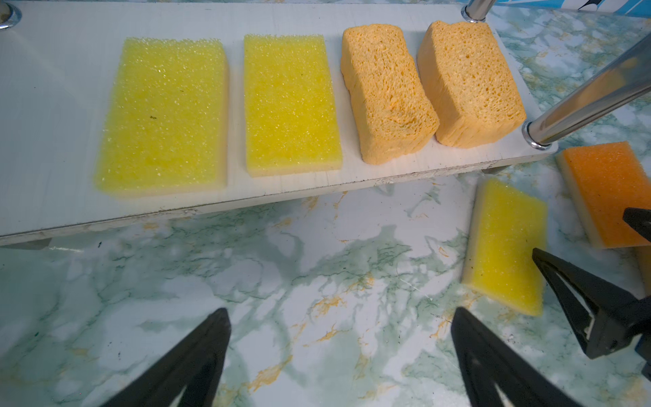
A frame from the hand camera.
- Which of the bright-yellow foam sponge near 163,144 or the orange sponge near 602,170 could a straight wire from the camera reach using the shorter length?
= the bright-yellow foam sponge
- If the robot kept only the left half of the image, would the bright-yellow foam sponge near 163,144 still be visible?
= yes
- If I want a cropped picture showing the bright-yellow foam sponge near 163,144 without the orange sponge near 602,170, should I cut from the right or left side?
= right
- With only the camera's flash as light, would the orange sponge near 602,170 receive less flash light than the bright-yellow foam sponge near 163,144?
= yes
- If the yellow sponge near 509,215 is the target, which direction of camera turn would correct the aim, right or left?
= right
- If this photo were flipped upside down, would the bright-yellow foam sponge near 163,144 appear below the yellow sponge near 509,215?
= yes
